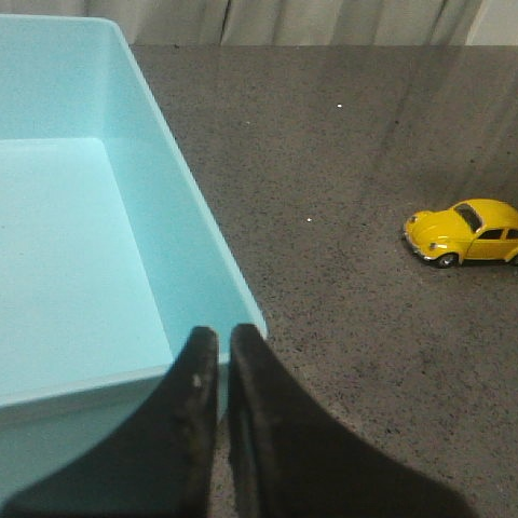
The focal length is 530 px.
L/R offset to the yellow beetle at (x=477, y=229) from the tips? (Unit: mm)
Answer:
199 mm to the right
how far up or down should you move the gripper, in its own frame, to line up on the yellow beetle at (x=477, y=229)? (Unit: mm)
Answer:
66 mm down
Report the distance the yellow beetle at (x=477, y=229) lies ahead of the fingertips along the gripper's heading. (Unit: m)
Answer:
0.287 m
